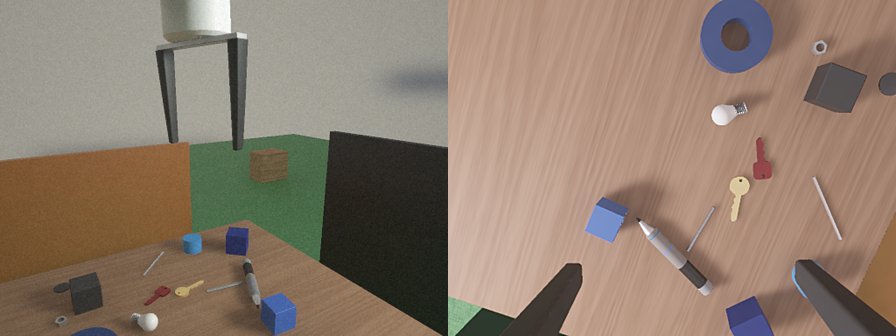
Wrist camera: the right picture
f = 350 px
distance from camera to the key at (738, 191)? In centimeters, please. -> about 39 cm
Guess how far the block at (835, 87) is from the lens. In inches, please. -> about 13 in
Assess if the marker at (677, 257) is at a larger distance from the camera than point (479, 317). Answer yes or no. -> no
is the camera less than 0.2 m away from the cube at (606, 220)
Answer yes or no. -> no
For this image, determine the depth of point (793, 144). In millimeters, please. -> about 385 mm
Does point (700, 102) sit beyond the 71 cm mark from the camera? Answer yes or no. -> no
